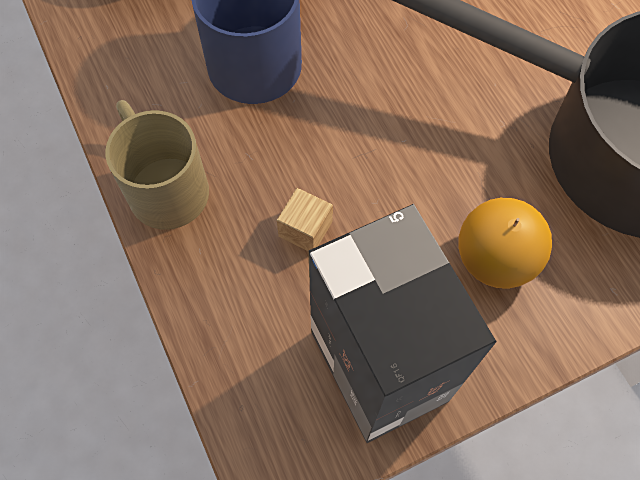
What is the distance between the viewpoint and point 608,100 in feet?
2.216

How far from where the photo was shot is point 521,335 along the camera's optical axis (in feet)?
1.932

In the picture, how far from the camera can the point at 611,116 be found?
2.193ft

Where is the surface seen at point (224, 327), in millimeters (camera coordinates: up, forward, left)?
(-71, 591, 77)

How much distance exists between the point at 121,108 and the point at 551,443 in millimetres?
1111

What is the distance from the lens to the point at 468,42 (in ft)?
2.321

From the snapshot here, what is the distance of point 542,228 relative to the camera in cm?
56.0

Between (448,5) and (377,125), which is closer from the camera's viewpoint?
(448,5)

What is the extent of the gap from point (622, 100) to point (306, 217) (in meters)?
0.321

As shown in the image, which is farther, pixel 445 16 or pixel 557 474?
pixel 557 474

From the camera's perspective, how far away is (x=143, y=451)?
4.542 ft

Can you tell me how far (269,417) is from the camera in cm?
56.2

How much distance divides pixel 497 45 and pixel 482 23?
22 millimetres

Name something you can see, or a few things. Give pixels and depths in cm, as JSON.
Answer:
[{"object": "box", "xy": [393, 321], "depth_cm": 41.7}, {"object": "cube", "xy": [305, 220], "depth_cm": 59.3}]

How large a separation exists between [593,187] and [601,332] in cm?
11.8

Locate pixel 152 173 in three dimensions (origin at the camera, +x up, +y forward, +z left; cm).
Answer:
(5.9, 64.4, 14.7)

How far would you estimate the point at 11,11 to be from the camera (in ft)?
5.946

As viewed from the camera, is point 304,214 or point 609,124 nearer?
point 304,214
